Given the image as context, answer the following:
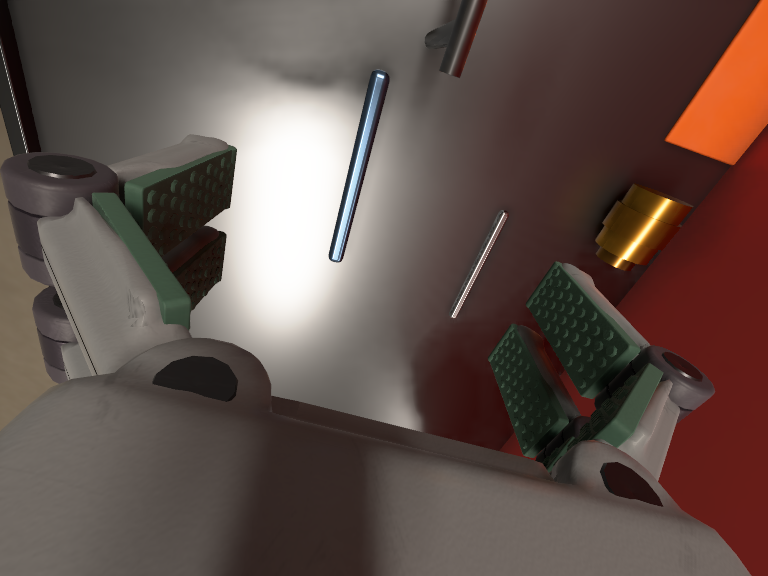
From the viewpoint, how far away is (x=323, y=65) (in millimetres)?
283

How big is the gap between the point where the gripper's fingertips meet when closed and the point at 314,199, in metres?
0.239

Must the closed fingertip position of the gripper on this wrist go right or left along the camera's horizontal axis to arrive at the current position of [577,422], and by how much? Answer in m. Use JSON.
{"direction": "right", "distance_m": 0.057}

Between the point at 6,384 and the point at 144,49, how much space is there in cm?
218.6

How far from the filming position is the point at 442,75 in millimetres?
289

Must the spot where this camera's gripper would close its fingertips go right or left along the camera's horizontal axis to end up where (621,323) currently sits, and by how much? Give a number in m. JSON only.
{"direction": "right", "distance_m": 0.066}

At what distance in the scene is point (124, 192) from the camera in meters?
0.074

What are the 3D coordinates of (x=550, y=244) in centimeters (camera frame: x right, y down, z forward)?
(18.0, -4.7, 37.7)

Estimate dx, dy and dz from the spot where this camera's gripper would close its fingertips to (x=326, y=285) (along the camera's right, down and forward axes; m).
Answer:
(-0.066, 0.004, 0.270)

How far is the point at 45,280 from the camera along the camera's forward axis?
0.066 meters

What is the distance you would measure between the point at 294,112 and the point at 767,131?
42.0 centimetres

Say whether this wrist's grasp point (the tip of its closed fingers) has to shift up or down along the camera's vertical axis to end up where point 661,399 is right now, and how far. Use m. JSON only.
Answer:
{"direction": "down", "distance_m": 0.029}

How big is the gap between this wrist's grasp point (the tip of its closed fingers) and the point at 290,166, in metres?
0.240

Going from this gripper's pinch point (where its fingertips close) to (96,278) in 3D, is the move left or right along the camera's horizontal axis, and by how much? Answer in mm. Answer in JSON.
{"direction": "left", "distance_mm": 42}

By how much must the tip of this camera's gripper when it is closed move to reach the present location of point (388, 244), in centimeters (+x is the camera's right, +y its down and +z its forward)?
(0.5, -4.0, 24.4)

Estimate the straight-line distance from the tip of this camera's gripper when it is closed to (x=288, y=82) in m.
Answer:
0.242

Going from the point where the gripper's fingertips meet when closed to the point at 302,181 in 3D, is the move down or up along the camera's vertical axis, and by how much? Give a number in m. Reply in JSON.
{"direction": "up", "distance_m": 0.095}

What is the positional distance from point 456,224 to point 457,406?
0.965 ft

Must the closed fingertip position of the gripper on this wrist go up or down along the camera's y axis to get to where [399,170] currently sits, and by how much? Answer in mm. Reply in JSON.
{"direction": "up", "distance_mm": 105}

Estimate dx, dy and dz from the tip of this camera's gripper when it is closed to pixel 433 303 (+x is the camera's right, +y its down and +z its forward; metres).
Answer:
(0.059, 0.025, 0.288)
